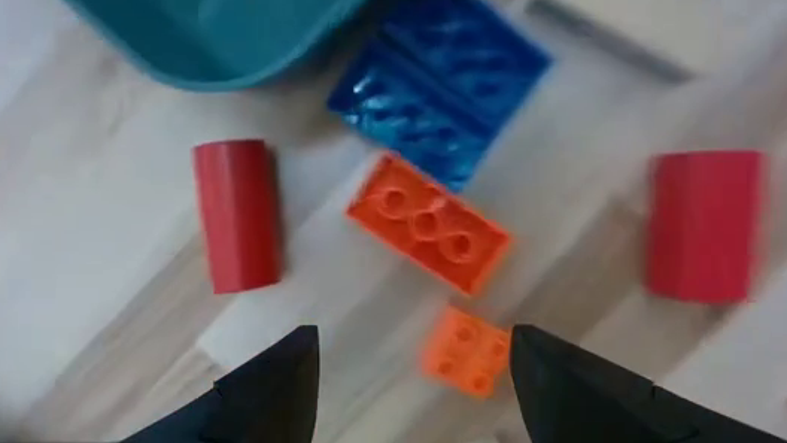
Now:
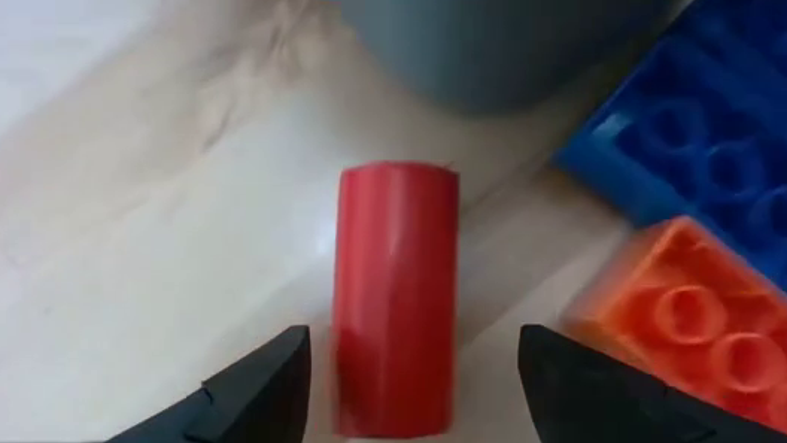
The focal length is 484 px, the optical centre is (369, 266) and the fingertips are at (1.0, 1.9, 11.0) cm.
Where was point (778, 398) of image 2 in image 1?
[445, 242]
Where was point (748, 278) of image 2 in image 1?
[424, 179]
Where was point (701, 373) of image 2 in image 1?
[403, 235]
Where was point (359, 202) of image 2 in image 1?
[205, 169]
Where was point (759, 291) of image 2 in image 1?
[430, 186]
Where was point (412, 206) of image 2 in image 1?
[236, 168]
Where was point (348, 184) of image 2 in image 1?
[196, 157]
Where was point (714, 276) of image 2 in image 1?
[405, 180]
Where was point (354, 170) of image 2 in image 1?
[198, 148]
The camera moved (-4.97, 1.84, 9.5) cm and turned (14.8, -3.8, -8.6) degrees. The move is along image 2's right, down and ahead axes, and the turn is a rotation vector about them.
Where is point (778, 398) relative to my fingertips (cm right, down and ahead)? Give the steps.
In image 1: (445, 242)
Lens distortion: small
Without the rotation = (445, 242) rotated by (-14.8, 3.8, 8.6) degrees = (474, 383)
Parallax in x = 474 − 778 = -304 px
Pixels from centre = 474 − 369 = 105 px
Depth = (focal length × move right − pixels from centre × move ahead) / parallax = (484 × (-4.97) − 105 × 9.5) / (-304) = (-2405.48 − 997.5) / (-304) = -3402.98 / (-304) = 11.2 cm
Right of the camera = (x − centre x) × depth / focal length = (778 − 369) × 11.2 / 484 = 9.5 cm
Down from the camera = (y − centre y) × depth / focal length = (398 − 266) × 11.2 / 484 = 3.1 cm
From the fingertips = (right, down, depth) − fingertips = (9.5, 3.1, 11.2) − (1.0, 1.9, 11.0) = (8.5, 1.2, 0.2) cm
Is that point where the fingertips would close? no
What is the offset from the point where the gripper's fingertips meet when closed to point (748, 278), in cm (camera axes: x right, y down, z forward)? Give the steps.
In image 1: (424, 179)
Lens distortion: small
Without the rotation = (424, 179) rotated by (-14.8, 3.8, 8.6) degrees = (459, 316)
Parallax in x = 459 − 748 = -289 px
Pixels from centre = 459 − 369 = 90 px
Depth = (focal length × move right − pixels from centre × move ahead) / parallax = (484 × (-4.97) − 90 × 9.5) / (-289) = (-2405.48 − 855) / (-289) = -3260.48 / (-289) = 11.3 cm
Right of the camera ≈ 9.0 cm
Down from the camera ≈ 0.3 cm
From the fingertips = (right, down, depth) − fingertips = (9.0, 0.3, 11.3) − (1.0, 1.9, 11.0) = (8.0, -1.6, 0.3) cm
Is that point where the fingertips would close? no
